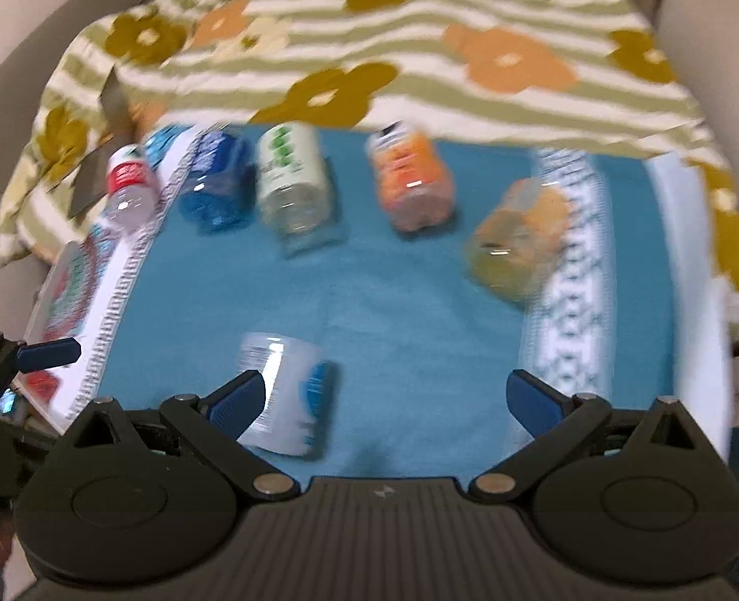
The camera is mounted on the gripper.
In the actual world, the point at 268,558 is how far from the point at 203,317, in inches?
12.3in

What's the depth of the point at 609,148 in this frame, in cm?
42.4cm

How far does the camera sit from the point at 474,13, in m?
0.679m

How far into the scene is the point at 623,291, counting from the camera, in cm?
26.2cm

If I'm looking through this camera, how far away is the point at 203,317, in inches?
12.7in

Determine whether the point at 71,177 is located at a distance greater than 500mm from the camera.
yes

